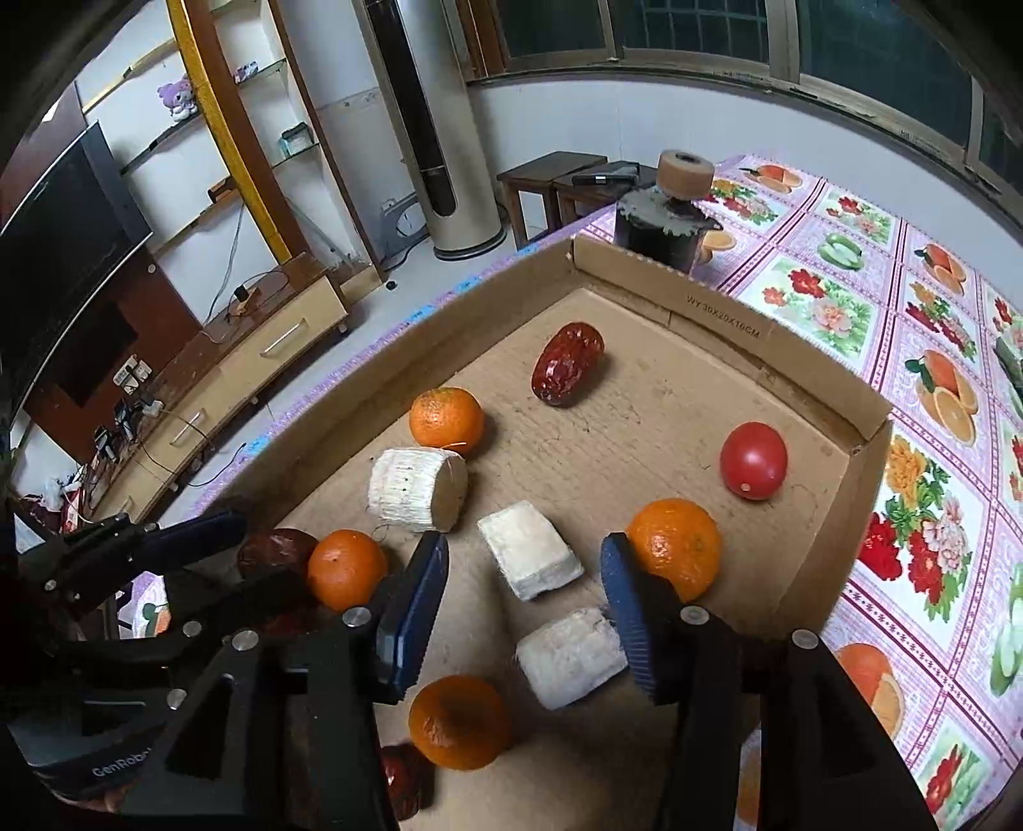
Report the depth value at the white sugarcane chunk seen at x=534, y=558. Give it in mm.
121 millimetres
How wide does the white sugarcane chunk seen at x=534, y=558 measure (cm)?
2 centimetres
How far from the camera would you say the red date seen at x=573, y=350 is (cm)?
18 centimetres
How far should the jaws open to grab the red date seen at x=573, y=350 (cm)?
2 centimetres
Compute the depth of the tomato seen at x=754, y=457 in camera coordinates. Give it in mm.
132 millimetres
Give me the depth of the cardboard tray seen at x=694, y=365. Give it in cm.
19 centimetres
